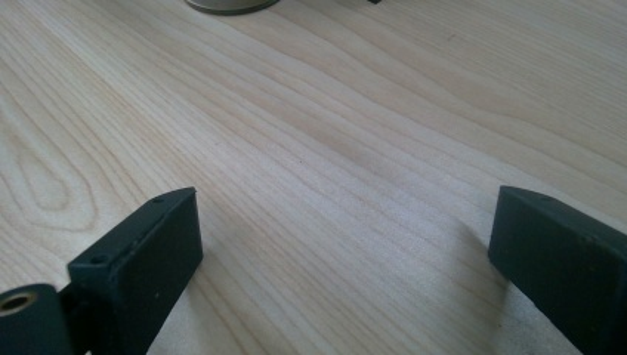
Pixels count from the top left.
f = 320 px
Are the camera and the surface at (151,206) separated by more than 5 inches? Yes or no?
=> No.
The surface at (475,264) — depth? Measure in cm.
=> 9.8
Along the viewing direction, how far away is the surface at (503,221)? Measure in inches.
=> 3.2
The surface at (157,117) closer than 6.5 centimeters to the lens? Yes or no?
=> No.
